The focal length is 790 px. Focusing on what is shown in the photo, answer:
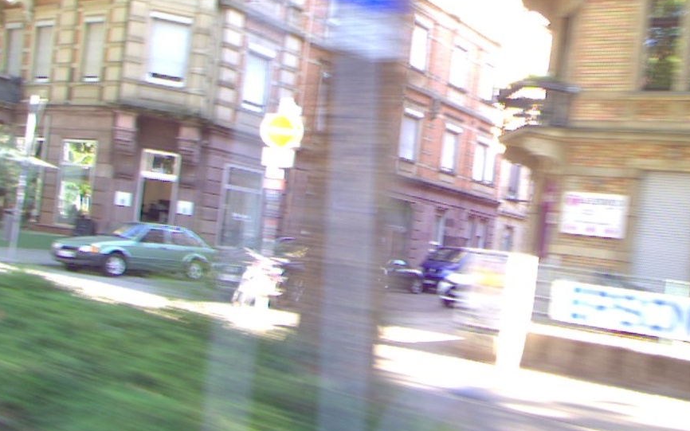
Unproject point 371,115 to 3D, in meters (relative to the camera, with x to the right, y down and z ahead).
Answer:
(0.17, -0.55, 4.62)

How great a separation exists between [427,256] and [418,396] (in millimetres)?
29790

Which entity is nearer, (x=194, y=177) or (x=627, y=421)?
(x=627, y=421)

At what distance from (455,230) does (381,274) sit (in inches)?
1365

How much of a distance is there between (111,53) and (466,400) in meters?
22.1

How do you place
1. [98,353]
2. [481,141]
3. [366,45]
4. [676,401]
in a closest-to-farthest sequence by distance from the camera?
1. [366,45]
2. [98,353]
3. [676,401]
4. [481,141]

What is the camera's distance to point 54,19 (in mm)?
29165

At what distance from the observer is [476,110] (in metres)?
39.4

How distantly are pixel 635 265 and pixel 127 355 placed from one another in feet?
41.6

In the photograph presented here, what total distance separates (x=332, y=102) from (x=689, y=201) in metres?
12.5

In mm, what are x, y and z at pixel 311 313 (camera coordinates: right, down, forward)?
(-178, 545, 4589)

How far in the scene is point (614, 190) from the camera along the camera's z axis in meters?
15.8

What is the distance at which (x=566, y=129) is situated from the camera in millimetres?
16918

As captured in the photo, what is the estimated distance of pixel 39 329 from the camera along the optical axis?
5.90 m

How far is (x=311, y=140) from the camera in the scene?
481cm

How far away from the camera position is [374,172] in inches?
181

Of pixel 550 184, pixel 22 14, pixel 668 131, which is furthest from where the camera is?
pixel 22 14

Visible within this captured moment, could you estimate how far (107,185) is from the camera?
1038 inches

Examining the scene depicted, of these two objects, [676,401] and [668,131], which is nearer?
[676,401]

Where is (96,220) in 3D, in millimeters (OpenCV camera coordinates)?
(-7739, 202, 26454)

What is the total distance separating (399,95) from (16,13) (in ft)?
96.2

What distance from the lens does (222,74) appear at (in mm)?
26793

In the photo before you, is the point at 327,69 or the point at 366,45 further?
the point at 327,69
